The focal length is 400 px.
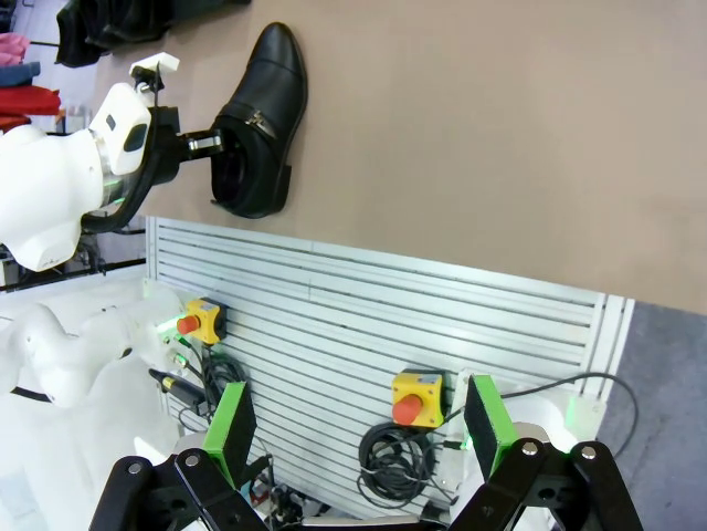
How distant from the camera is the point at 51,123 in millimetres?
2238

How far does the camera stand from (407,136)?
449 mm

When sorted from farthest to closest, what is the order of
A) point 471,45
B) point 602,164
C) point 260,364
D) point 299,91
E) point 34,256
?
1. point 260,364
2. point 299,91
3. point 471,45
4. point 602,164
5. point 34,256

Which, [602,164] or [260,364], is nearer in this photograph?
[602,164]

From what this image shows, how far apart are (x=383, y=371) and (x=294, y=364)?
198 millimetres

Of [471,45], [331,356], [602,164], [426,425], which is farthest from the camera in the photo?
[331,356]

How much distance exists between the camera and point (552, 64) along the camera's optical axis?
0.352 m

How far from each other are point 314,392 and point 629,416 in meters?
1.106

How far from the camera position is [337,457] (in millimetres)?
776

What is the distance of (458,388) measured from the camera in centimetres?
60.4

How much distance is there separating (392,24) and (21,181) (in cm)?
44.3

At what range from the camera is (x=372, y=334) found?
0.678 metres

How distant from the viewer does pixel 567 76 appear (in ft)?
1.141

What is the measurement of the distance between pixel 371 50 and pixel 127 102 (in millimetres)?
295

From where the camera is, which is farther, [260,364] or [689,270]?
[260,364]

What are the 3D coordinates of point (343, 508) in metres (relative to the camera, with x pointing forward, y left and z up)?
(0.798, 0.024, -0.527)

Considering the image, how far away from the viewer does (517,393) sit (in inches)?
21.28

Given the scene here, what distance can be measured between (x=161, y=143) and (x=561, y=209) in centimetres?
43.3

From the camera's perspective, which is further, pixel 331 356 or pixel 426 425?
pixel 331 356

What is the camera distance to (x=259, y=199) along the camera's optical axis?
489 millimetres

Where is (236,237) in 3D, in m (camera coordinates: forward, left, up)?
(0.791, 0.237, 0.075)

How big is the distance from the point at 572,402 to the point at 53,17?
4.448m

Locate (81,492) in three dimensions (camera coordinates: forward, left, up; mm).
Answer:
(922, 866, -694)
